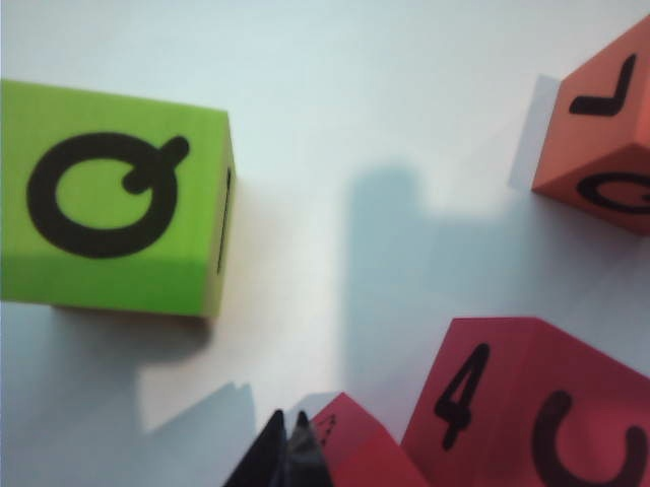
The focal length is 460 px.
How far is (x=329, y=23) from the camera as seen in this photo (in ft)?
0.576

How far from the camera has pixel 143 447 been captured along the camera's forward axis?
0.141 m

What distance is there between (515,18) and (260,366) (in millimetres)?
170

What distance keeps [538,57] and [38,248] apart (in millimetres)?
189

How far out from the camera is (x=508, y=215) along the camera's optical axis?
175 mm

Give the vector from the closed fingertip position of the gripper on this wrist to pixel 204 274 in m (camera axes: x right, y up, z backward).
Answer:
(-0.020, 0.031, -0.009)

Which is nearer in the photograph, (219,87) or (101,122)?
(101,122)

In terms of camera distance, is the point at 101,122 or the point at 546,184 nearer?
the point at 101,122

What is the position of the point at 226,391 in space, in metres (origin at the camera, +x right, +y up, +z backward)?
(-0.034, -0.047, -0.148)

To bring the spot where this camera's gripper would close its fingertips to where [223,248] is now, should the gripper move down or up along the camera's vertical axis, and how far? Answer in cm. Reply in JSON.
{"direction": "up", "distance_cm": 3.7}

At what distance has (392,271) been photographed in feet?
0.537

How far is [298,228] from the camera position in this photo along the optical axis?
0.160 meters

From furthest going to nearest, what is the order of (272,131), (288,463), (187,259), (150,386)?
(272,131) > (150,386) > (187,259) > (288,463)

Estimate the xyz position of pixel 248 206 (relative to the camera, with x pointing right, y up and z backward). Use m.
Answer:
(-0.029, 0.013, -0.159)

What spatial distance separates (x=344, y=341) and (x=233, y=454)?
49 mm

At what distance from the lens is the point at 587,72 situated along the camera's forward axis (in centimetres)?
17.0

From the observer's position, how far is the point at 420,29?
7.17 inches

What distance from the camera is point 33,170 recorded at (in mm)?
101

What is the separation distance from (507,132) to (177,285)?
0.459 ft

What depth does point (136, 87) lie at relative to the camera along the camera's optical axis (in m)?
0.159

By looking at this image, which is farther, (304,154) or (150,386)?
(304,154)

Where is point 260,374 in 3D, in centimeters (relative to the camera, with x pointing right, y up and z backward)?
(-2.4, -4.2, -15.0)

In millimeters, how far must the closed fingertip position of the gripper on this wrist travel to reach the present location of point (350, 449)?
19

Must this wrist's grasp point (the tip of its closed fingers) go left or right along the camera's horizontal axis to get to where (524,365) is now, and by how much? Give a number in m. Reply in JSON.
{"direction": "right", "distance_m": 0.056}

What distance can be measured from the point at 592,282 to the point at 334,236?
0.101m

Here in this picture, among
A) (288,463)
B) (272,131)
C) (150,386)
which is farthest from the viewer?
(272,131)

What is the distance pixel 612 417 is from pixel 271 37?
161 mm
